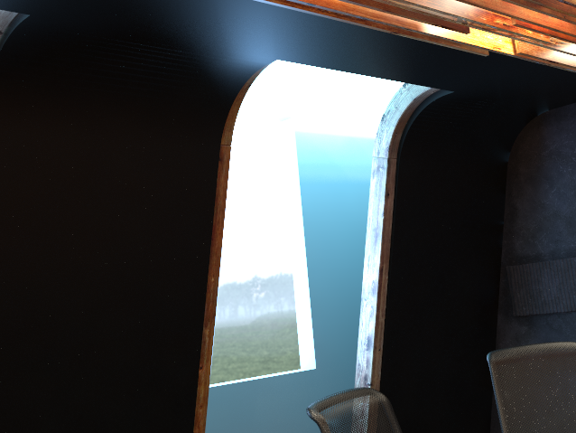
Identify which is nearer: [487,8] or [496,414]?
[487,8]

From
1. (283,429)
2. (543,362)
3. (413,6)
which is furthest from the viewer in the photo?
(283,429)

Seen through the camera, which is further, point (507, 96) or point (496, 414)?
point (496, 414)

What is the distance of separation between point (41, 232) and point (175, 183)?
879 mm

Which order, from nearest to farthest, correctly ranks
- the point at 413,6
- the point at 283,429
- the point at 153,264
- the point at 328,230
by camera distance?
the point at 413,6, the point at 153,264, the point at 283,429, the point at 328,230

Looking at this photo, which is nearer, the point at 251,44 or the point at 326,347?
the point at 251,44

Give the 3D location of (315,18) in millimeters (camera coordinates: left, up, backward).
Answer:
(-143, 1055, -4151)

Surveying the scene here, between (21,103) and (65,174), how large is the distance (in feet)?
1.57

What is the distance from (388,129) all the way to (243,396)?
7.84ft

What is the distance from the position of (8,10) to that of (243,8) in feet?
3.64

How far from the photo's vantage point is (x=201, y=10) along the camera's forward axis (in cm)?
392

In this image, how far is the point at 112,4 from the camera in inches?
148

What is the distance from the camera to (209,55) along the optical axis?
4620mm

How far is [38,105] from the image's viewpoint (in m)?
4.41

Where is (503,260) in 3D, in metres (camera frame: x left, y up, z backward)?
(-2.02, -0.41, -7.45)

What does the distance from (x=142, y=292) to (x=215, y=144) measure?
1.02 m

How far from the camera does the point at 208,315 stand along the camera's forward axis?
212 inches

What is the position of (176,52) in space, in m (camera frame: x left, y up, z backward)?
(0.64, 0.94, -4.52)

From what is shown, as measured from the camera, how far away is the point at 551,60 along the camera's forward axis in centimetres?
489

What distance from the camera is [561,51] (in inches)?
187

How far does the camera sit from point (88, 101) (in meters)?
4.57

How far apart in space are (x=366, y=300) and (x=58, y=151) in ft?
9.65

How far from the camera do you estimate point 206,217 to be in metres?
5.25
